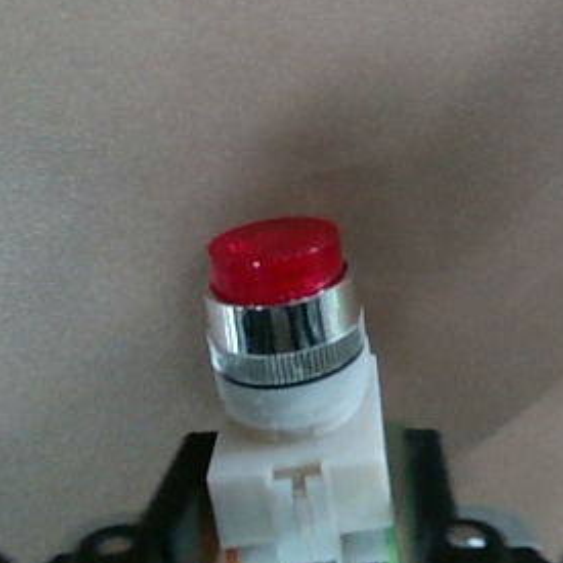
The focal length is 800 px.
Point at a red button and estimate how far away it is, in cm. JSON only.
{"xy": [271, 261], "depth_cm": 12.8}
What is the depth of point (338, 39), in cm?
14.5
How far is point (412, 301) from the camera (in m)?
0.159
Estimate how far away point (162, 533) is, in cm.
12.3
